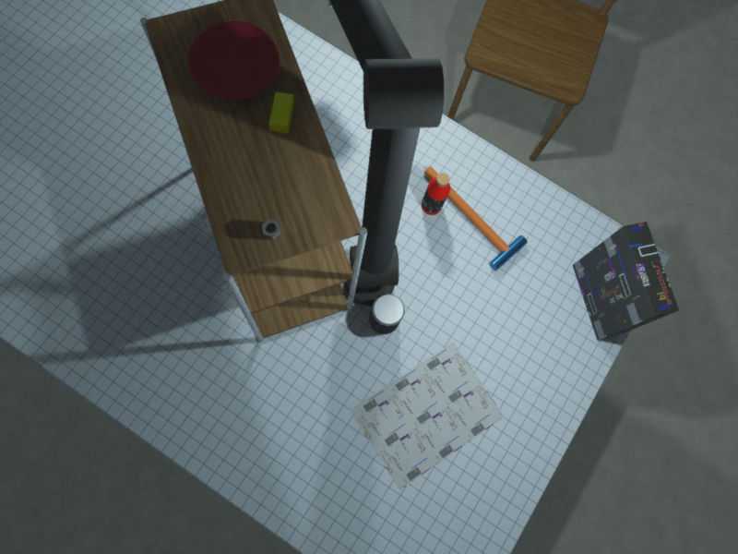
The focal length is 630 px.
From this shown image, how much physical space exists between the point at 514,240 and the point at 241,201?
816mm

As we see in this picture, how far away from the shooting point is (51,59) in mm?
1637

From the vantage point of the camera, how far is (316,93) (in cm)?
166.5

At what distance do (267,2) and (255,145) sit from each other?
0.276 meters

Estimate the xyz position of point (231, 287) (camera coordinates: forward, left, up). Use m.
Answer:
(0.996, 0.219, -0.017)

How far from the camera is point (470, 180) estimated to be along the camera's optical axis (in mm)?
1628

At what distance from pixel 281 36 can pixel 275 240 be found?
0.371 metres

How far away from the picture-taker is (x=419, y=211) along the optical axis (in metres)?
1.593

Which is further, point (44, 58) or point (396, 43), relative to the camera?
point (44, 58)

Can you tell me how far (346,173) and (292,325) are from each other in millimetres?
420

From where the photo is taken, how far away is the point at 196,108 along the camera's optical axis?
1.028 meters

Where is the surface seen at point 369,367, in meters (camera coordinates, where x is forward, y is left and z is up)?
(1.476, -0.001, -0.214)

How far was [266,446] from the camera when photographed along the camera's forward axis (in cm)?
141.0

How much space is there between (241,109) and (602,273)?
89.2cm

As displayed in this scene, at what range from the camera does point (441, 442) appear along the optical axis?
144.0 cm

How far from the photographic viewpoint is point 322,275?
1241 mm

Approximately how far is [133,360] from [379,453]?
1.982ft

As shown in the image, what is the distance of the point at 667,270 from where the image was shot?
251.8cm

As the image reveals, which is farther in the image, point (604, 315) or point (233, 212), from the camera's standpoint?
point (604, 315)

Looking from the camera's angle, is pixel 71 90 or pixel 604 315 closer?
pixel 604 315

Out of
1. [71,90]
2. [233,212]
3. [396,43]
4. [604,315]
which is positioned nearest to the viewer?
[396,43]

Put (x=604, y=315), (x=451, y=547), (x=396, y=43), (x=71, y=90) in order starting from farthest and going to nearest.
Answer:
(x=71, y=90) > (x=604, y=315) > (x=451, y=547) > (x=396, y=43)

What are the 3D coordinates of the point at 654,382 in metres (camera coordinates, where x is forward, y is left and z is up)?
(2.387, -1.088, -0.402)
